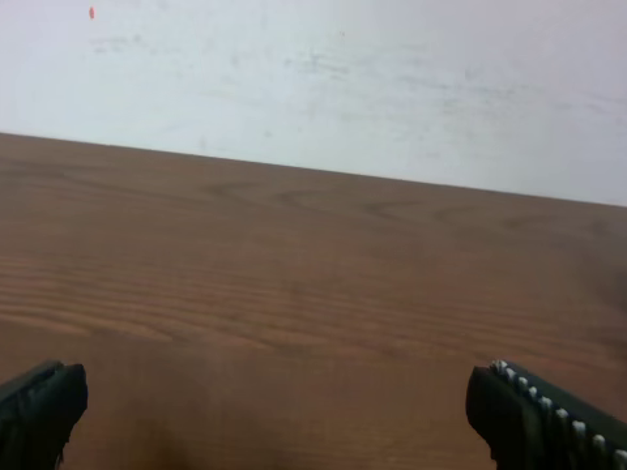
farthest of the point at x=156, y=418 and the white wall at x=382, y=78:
white wall at x=382, y=78
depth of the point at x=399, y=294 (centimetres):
39.8
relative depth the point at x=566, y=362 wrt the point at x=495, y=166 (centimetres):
-25.6
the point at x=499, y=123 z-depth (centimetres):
58.8
